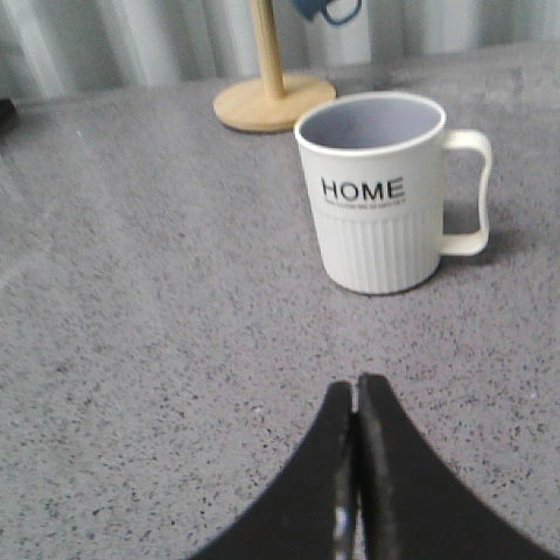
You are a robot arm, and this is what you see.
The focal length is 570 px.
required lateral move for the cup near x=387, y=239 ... Right.
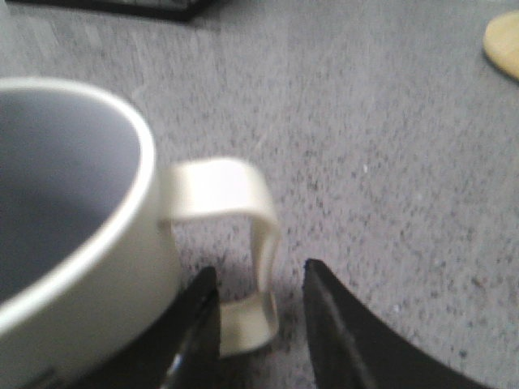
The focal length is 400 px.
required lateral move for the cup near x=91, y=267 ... Left.
